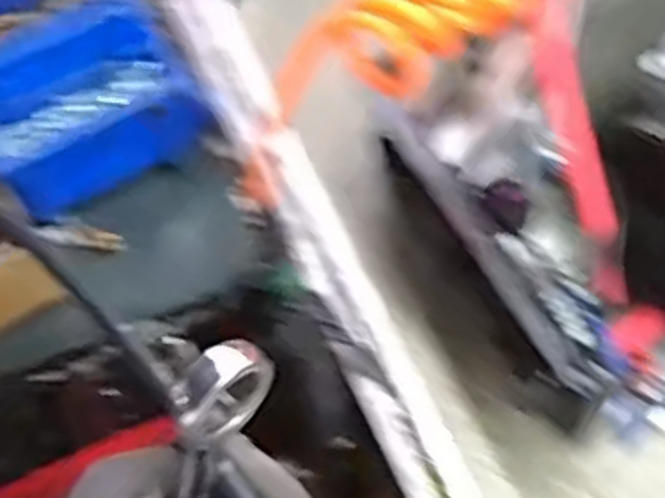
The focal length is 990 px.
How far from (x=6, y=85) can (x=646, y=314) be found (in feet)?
1.522

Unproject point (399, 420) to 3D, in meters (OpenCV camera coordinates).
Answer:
(0.046, 0.116, 0.651)

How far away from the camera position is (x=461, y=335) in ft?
2.121

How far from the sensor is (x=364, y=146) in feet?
2.283

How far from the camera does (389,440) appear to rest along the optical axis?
2.096 feet

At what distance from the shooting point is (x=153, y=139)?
2.353ft

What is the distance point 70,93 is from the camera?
73.8 cm

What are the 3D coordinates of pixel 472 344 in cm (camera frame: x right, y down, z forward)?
(9.2, 6.4, 64.2)

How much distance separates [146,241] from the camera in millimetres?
715

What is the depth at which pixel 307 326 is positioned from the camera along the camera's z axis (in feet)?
2.189

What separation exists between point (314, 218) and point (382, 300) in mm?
81

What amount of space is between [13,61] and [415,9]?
1.060 feet

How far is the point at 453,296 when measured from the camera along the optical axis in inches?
25.54

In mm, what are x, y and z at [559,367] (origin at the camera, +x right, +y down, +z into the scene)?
(129, 68, 551)

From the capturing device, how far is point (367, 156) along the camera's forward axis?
69.4cm
